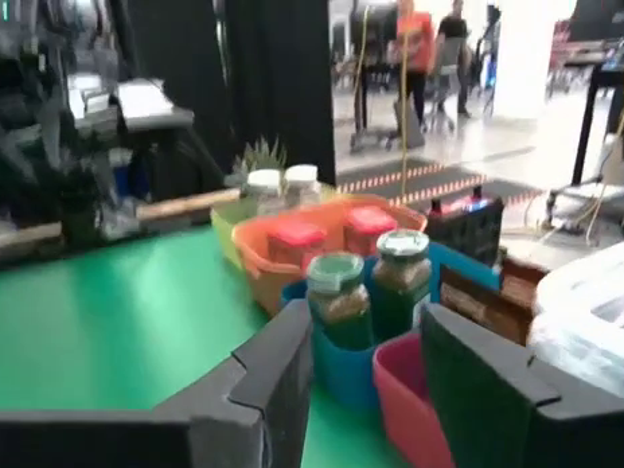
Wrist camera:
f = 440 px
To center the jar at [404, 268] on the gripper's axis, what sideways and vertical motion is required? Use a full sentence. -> It's 2.1 inches to the right and 3.7 inches down in the gripper's frame.
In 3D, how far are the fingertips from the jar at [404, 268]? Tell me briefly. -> I estimate 10.5 inches.
